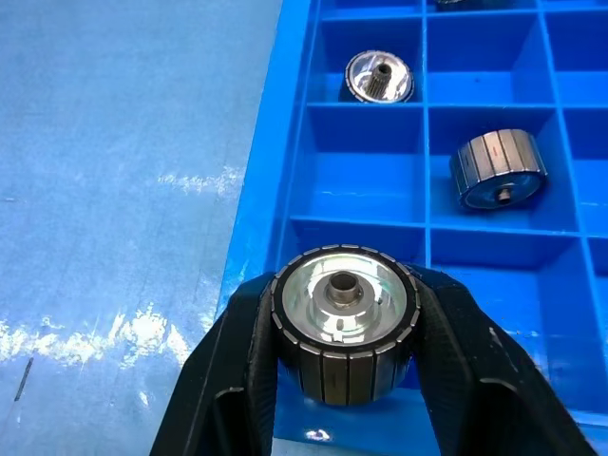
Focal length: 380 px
**Point <389, 176> and the metal roller near <347, 324>: which of them is farther from the lens? Return JSON.**
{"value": "point <389, 176>"}

**dist point <389, 176> to the metal roller near <347, 324> (cm)? Return JSON.**
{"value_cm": 10.9}

**How much is the distance from point <176, 317> to point <221, 76> (cm)? Return JSON.**
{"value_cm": 14.7}

**Guess how far point <430, 326> is from the lens. Use cm. Return JSON.**
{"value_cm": 8.0}

